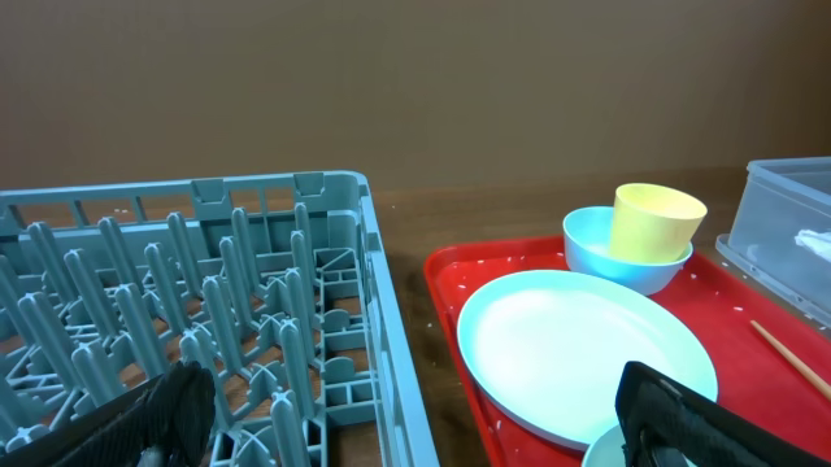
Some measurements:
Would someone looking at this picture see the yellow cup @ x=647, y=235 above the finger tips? Yes.
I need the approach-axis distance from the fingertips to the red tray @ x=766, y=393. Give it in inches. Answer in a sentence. Projected onto the approach axis, the distance from the fingertips to the red tray @ x=766, y=393 comes to 6.1 inches.
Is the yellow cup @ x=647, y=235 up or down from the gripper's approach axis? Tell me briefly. Shift down.
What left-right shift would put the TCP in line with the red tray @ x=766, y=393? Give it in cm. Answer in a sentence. I need to move sideways to line up with the red tray @ x=766, y=393, and the move is 25.9 centimetres to the right.
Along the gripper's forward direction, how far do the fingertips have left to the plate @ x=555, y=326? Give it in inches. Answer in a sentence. Along the gripper's pointing direction, the plate @ x=555, y=326 lies ahead of the fingertips by 8.9 inches.
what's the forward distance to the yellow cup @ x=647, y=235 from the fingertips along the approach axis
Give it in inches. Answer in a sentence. The forward distance from the fingertips along the gripper's pointing direction to the yellow cup @ x=647, y=235 is 10.7 inches.
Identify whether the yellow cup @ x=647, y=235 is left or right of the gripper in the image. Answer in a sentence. Compared with the jaws, the yellow cup @ x=647, y=235 is off to the right.
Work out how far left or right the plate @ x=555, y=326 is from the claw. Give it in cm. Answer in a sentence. The lateral move that lines the hand up with the plate @ x=555, y=326 is 12.1 centimetres to the right.
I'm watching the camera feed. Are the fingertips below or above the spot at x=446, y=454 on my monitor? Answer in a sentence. The fingertips appear above the spot at x=446, y=454 in the frame.
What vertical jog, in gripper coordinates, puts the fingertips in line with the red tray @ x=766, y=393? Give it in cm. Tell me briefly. It's 17.0 centimetres down in the gripper's frame.
